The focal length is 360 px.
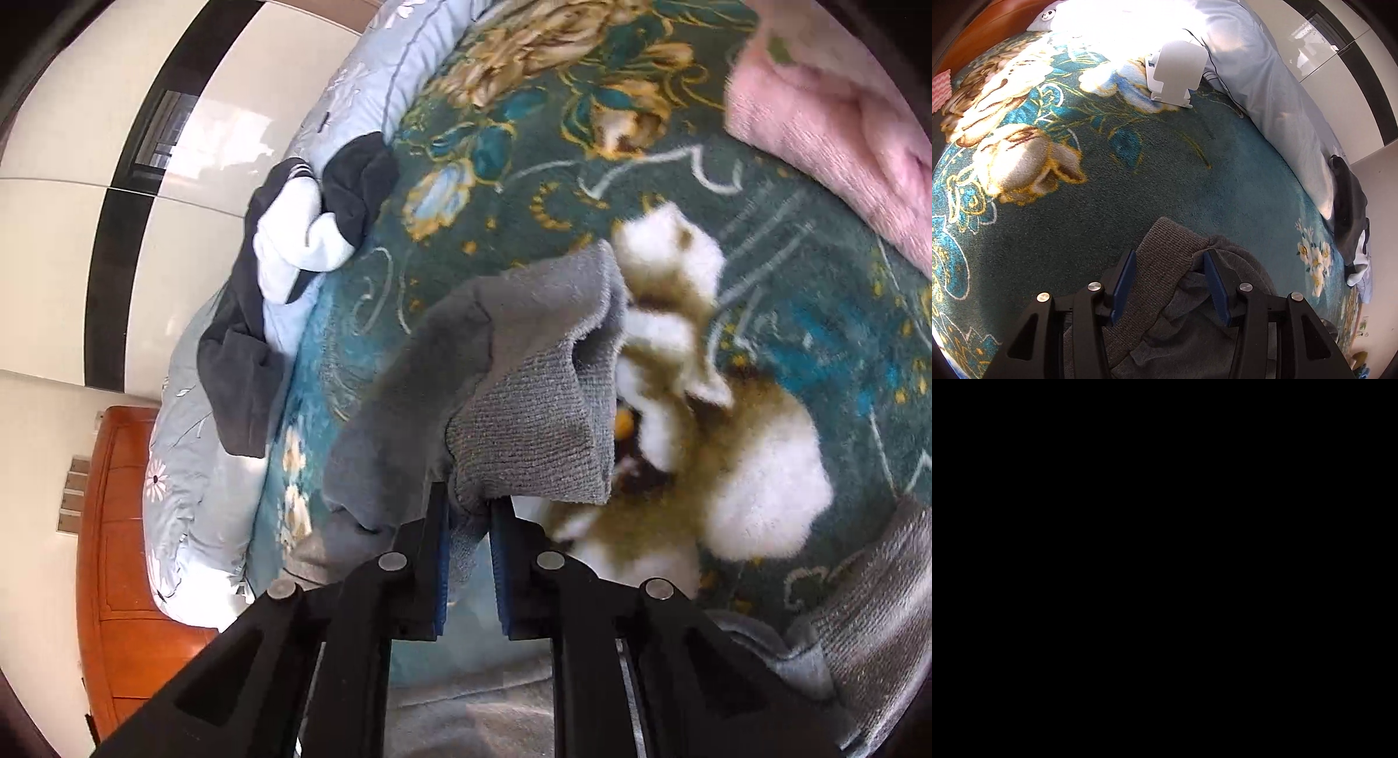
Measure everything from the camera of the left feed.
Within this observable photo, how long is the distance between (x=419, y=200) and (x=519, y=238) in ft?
0.409

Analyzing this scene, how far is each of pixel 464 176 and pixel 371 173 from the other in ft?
0.376

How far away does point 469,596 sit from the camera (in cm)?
15.8

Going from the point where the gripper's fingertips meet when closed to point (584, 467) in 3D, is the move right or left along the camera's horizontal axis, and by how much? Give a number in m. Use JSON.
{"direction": "right", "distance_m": 0.034}

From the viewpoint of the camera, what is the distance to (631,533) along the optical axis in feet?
0.352

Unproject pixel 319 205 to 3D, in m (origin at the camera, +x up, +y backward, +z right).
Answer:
(0.177, -0.271, -0.132)

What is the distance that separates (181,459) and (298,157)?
2.895 ft

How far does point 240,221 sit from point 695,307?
1.730 meters

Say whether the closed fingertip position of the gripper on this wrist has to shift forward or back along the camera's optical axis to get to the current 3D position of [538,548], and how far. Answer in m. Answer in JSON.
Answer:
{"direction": "back", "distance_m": 0.045}

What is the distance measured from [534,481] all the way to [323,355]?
0.290 metres

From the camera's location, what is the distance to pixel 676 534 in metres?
0.095

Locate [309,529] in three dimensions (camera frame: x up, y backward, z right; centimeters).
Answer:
(-13.4, -33.2, -16.2)

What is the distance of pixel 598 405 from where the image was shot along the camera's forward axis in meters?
0.105

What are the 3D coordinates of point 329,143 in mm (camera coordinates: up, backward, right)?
(278, -292, -145)

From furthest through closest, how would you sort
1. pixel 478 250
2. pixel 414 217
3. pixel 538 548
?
pixel 414 217, pixel 478 250, pixel 538 548

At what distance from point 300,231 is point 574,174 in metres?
0.234

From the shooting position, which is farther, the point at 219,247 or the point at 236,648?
the point at 219,247

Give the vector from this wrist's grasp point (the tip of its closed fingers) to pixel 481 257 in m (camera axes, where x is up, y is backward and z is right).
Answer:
(0.114, -0.052, 0.008)

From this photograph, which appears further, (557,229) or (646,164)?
(557,229)

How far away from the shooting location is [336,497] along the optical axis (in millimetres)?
197

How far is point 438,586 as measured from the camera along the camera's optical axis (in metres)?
0.074

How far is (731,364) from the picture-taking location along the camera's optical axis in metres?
0.089

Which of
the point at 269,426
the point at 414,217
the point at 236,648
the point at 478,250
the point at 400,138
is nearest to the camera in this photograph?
the point at 236,648

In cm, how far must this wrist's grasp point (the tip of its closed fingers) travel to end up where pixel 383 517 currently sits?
7.8

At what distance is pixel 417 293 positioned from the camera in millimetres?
223

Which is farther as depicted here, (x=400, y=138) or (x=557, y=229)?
(x=400, y=138)

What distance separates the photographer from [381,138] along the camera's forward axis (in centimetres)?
26.7
